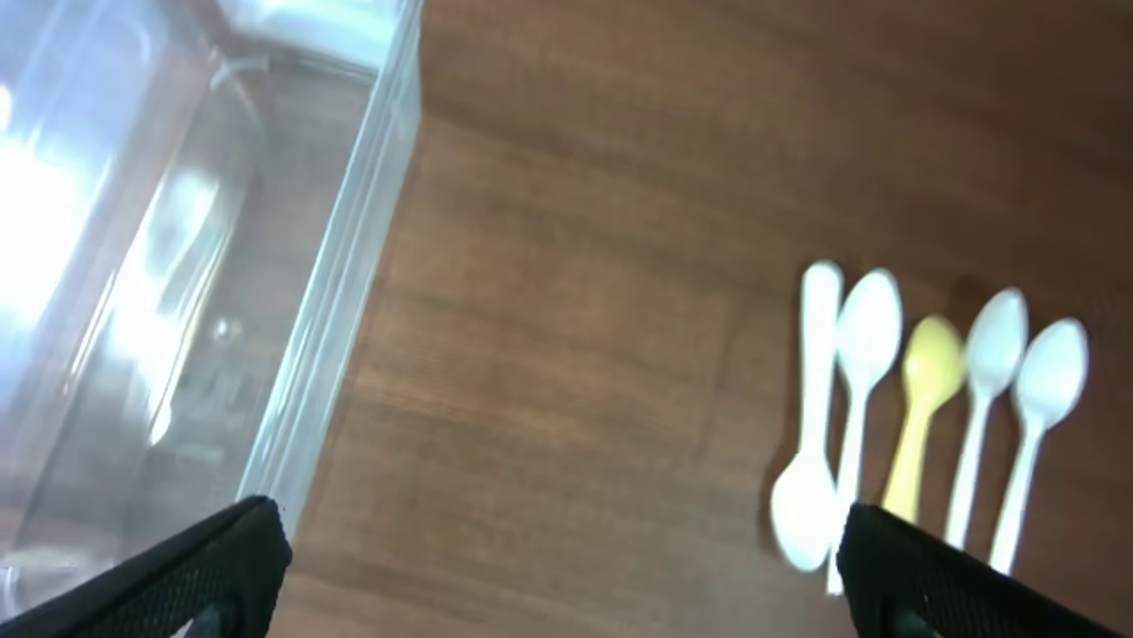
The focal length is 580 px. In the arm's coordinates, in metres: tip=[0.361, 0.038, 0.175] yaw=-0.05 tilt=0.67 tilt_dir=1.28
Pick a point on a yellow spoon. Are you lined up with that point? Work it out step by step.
Yellow spoon: at (933, 353)
Where the gripper would land if it went straight down: (492, 472)
Offset right in the picture ~ 0.237 m
Offset up in the picture ~ 0.062 m
Picture right, in the arm's axes = (cos(yaw), sin(yaw)) = (cos(-0.05), sin(-0.05)) = (0.999, -0.050)
Picture up, in the arm's axes = (-sin(yaw), cos(yaw)) = (0.050, 0.999)
Move = offset right * picture right + offset up * picture up = 0.237 * (0.999, -0.050) + 0.062 * (0.050, 0.999) = (0.240, 0.050) m
New position = tip + move = (0.361, 0.038) + (0.240, 0.050) = (0.601, 0.088) m
Distance to move = sqrt(0.240**2 + 0.050**2) = 0.245 m
Lined up (within 0.02 m)? 0.245 >= 0.02, so no
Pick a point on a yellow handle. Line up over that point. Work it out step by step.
Yellow handle: at (903, 490)
Where the gripper would land if it went straight down: (492, 472)
Offset right in the picture ~ 0.217 m
Offset up in the picture ~ -0.010 m
Picture right, in the arm's axes = (cos(yaw), sin(yaw)) = (cos(-0.05), sin(-0.05)) = (0.999, -0.050)
Picture up, in the arm's axes = (-sin(yaw), cos(yaw)) = (0.050, 0.999)
Move = offset right * picture right + offset up * picture up = 0.217 * (0.999, -0.050) + (-0.010) * (0.050, 0.999) = (0.216, -0.021) m
New position = tip + move = (0.361, 0.038) + (0.216, -0.021) = (0.577, 0.017) m
Distance to move = sqrt(0.216**2 + (-0.021)**2) = 0.217 m
Lined up already (within 0.02 m)? 0.217 >= 0.02, so no
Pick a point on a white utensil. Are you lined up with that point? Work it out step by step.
White utensil: at (997, 337)
Where the gripper would land if it went straight down: (492, 472)
Offset right in the picture ~ 0.276 m
Offset up in the picture ~ 0.072 m
Picture right, in the arm's axes = (cos(yaw), sin(yaw)) = (cos(-0.05), sin(-0.05)) = (0.999, -0.050)
Picture up, in the arm's axes = (-sin(yaw), cos(yaw)) = (0.050, 0.999)
Move = offset right * picture right + offset up * picture up = 0.276 * (0.999, -0.050) + 0.072 * (0.050, 0.999) = (0.279, 0.058) m
New position = tip + move = (0.361, 0.038) + (0.279, 0.058) = (0.640, 0.096) m
Distance to move = sqrt(0.279**2 + 0.058**2) = 0.285 m
Lined up (within 0.02 m)? 0.285 >= 0.02, so no
